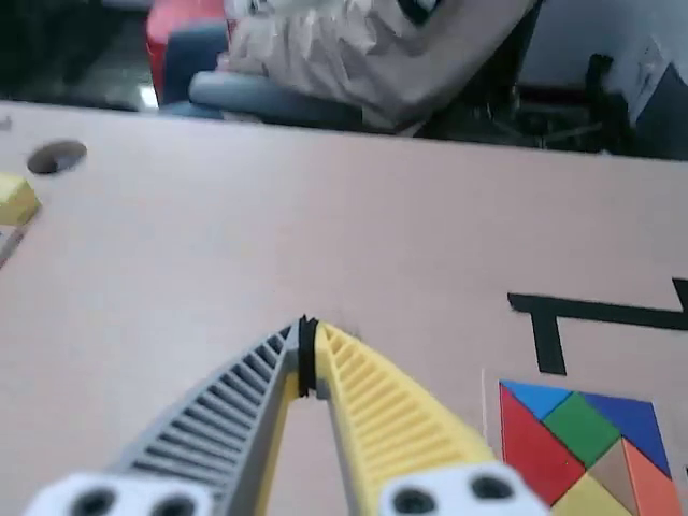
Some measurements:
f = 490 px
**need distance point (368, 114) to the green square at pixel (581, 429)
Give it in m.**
The vector from point (368, 114) to the green square at pixel (581, 429) has a length of 0.583m.

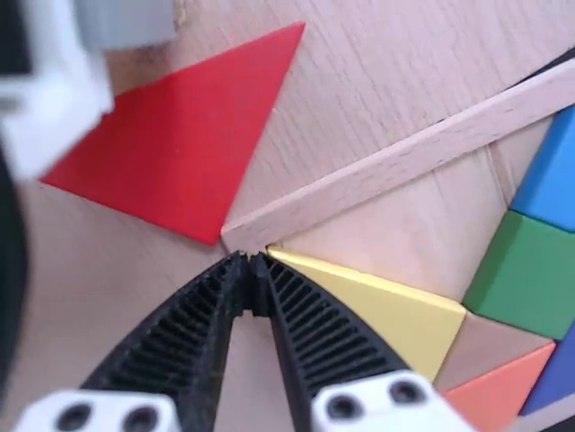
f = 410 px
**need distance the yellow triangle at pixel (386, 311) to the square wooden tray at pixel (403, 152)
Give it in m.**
The vector from the yellow triangle at pixel (386, 311) to the square wooden tray at pixel (403, 152) has a length of 0.052m.

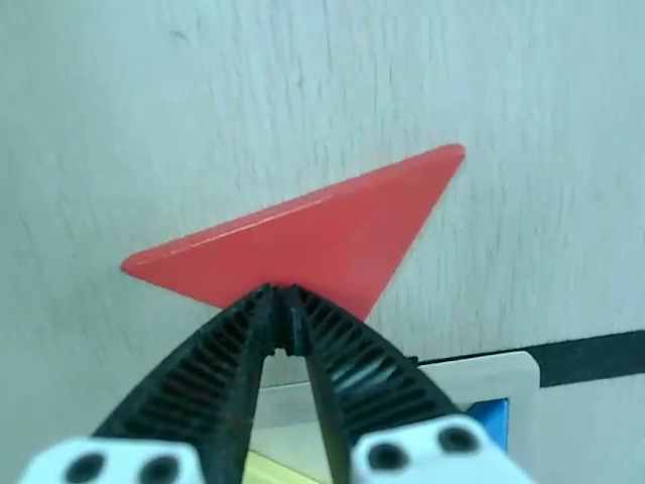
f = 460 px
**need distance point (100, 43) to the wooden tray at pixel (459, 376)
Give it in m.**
The vector from point (100, 43) to the wooden tray at pixel (459, 376) has a length of 0.143m.

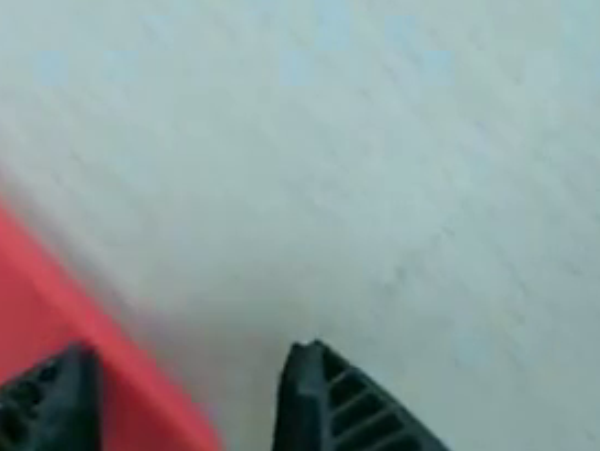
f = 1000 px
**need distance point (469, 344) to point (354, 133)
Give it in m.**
The vector from point (469, 344) to point (354, 133) has a length of 0.033m.

